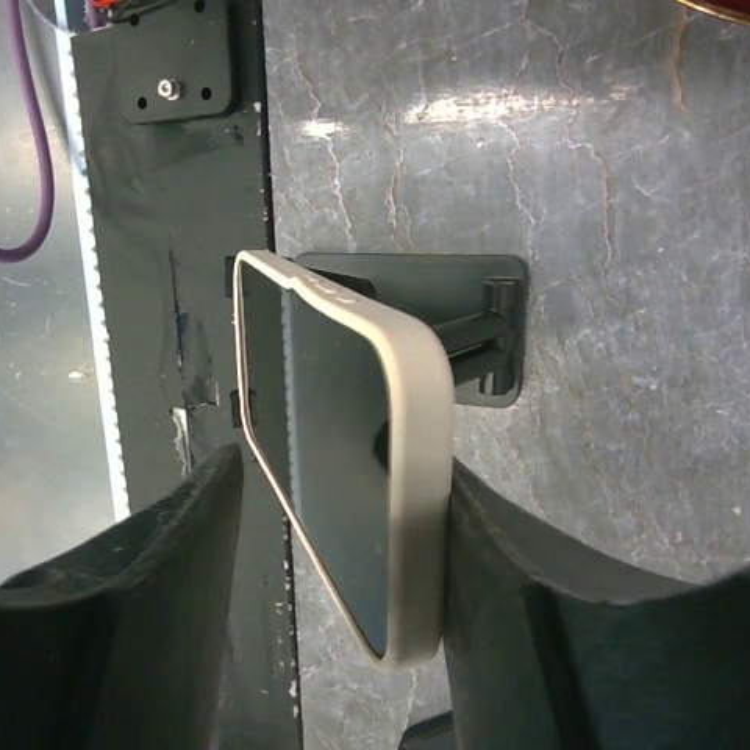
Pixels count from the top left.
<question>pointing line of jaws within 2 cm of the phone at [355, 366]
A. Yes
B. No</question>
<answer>B</answer>
